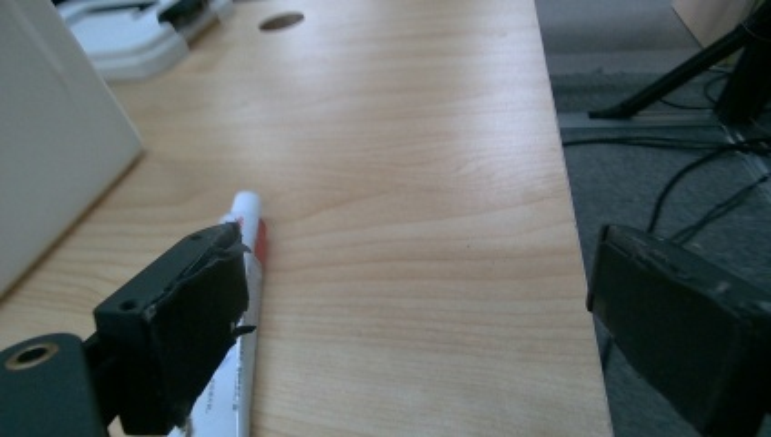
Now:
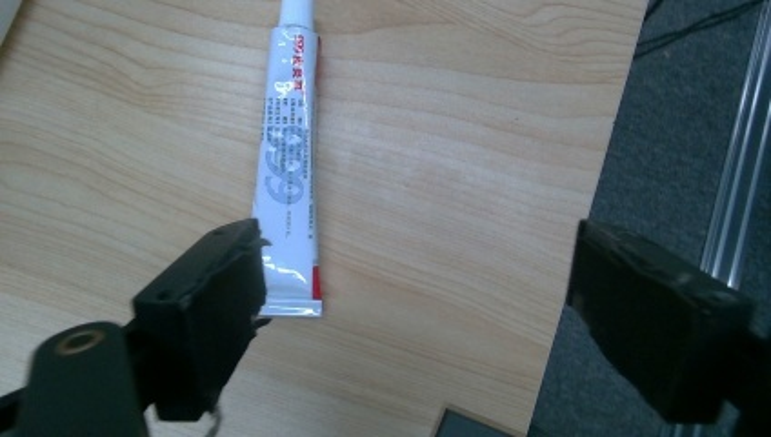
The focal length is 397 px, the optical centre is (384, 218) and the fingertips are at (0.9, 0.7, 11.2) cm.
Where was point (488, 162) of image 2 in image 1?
[448, 293]
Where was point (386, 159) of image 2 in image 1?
[334, 314]
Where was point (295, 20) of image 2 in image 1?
[241, 210]
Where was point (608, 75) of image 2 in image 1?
[548, 192]
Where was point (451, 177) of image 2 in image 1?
[409, 317]
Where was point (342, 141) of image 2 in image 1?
[288, 305]
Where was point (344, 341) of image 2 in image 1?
out of view
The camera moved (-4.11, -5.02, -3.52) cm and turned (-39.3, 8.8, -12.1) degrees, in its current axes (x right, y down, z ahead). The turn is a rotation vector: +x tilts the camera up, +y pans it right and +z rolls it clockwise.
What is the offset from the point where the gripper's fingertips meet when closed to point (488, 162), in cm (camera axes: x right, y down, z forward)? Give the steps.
Same point in image 1: (448, 293)
Lens distortion: small
Without the rotation = (448, 293) rotated by (39.3, -8.8, 12.1) degrees = (401, 11)
Shift in y = 11 − 162 = -151 px
Pixels from centre = 11 − 218 = -207 px
Depth = (focal length × move down − pixels from centre × move ahead) ÷ shift = (397 × (-5.02) − (-207) × (-3.52)) ÷ (-151) = (-1992.94 − 728.64) ÷ (-151) = -2721.58 ÷ (-151) = 18.0 cm
Right of the camera = (x − centre x) × depth ÷ focal length = (488 − 384) × 18.0 ÷ 397 = 4.7 cm
Down from the camera = (y − centre y) × depth ÷ focal length = (162 − 218) × 18.0 ÷ 397 = -2.5 cm
From the fingertips = (right, down, depth) − fingertips = (4.7, -2.5, 18.0) − (0.9, 0.7, 11.2) = (3.8, -3.2, 6.8) cm
Between the fingers? no
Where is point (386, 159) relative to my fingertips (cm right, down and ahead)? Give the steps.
Same point in image 1: (334, 314)
Lens distortion: small
Without the rotation = (334, 314) rotated by (39.3, -8.8, 12.1) degrees = (271, 4)
Shift in y = 4 − 159 = -155 px
Pixels from centre = 4 − 218 = -214 px
Depth = (focal length × move down − pixels from centre × move ahead) ÷ shift = (397 × (-5.02) − (-214) × (-3.52)) ÷ (-155) = (-1992.94 − 753.28) ÷ (-155) = -2746.22 ÷ (-155) = 17.7 cm
Right of the camera = (x − centre x) × depth ÷ focal length = (386 − 384) × 17.7 ÷ 397 = 0.1 cm
Down from the camera = (y − centre y) × depth ÷ focal length = (159 − 218) × 17.7 ÷ 397 = -2.6 cm
From the fingertips = (right, down, depth) − fingertips = (0.1, -2.6, 17.7) − (0.9, 0.7, 11.2) = (-0.8, -3.3, 6.5) cm
Between the fingers? no
